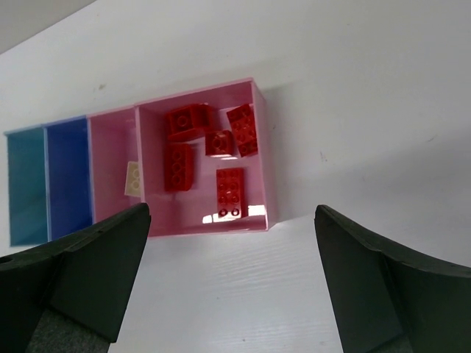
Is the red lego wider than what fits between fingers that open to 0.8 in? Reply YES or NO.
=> YES
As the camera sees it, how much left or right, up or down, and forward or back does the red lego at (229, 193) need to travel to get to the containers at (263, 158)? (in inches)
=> 1.5 right, 1.6 up, 2.0 back
